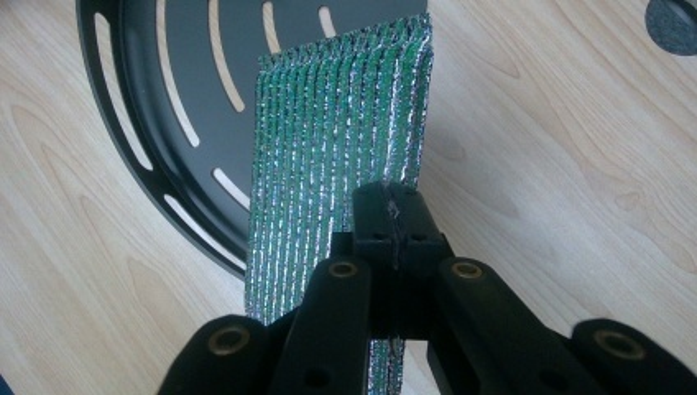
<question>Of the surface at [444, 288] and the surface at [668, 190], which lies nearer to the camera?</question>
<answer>The surface at [444, 288].</answer>
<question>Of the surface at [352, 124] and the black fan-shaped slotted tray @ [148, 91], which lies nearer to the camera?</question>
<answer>The surface at [352, 124].</answer>
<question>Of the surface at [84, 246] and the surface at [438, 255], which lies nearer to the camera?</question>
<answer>The surface at [438, 255].</answer>
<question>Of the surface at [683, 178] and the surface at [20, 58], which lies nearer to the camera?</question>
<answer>The surface at [683, 178].</answer>
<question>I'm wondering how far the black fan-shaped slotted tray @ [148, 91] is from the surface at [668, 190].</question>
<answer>351 mm.</answer>
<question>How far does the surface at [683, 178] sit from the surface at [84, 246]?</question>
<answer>402 mm.</answer>
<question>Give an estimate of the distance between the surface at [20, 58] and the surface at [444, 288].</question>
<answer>346 mm.</answer>
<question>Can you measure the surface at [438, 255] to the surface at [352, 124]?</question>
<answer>61 mm.</answer>
